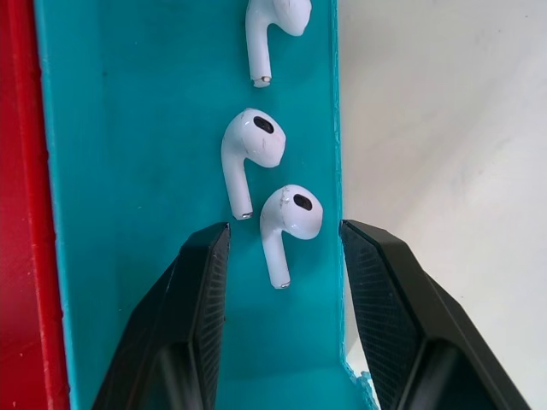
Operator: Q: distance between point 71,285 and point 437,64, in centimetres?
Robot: Just about 14.2 centimetres.
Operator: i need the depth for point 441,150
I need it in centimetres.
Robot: About 13.1 centimetres from the camera.
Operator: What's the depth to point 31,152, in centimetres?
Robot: 7.9 centimetres or so.
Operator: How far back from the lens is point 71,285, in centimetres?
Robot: Roughly 8.2 centimetres.
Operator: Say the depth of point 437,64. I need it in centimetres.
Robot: 12.8 centimetres, roughly.
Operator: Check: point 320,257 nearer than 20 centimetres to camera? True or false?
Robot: True.
